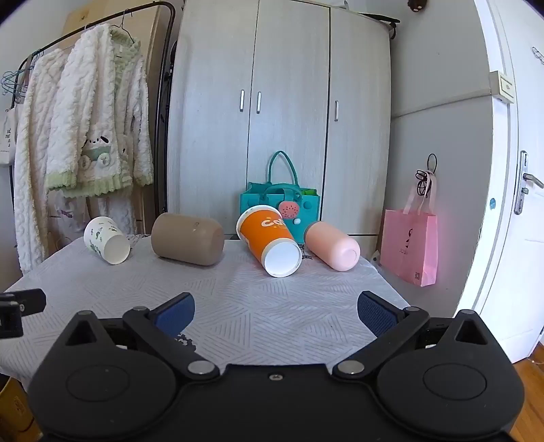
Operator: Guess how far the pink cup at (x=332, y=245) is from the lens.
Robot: The pink cup at (x=332, y=245) appears at a camera distance of 39.3 cm.
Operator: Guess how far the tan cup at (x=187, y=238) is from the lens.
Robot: The tan cup at (x=187, y=238) appears at a camera distance of 35.4 cm.
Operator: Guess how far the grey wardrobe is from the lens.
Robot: The grey wardrobe appears at a camera distance of 99.4 cm.
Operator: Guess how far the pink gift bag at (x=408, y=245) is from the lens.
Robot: The pink gift bag at (x=408, y=245) appears at a camera distance of 89.0 cm.
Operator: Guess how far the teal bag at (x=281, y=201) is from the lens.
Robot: The teal bag at (x=281, y=201) appears at a camera distance of 90.8 cm.
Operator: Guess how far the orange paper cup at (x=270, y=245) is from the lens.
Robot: The orange paper cup at (x=270, y=245) appears at a camera distance of 35.5 cm.
